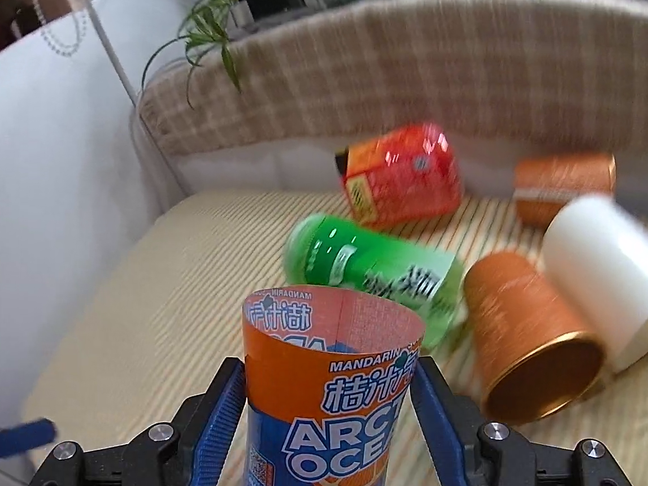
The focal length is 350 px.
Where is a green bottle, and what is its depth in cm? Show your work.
Location: (327, 251)
Edge pixels: (293, 231), (456, 309)
Span in the image = sqrt((456 - 293)^2 + (309 - 231)^2) = 181 px
Physical span: about 12.2 cm
Distance from the camera = focal length * physical span / span in the image = 350 * 12.2 / 181 = 23.6 cm
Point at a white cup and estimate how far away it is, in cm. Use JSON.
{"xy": [625, 282], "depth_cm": 13.1}
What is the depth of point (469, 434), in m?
0.072
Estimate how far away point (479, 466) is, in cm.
6.5
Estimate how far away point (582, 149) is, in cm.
22.6
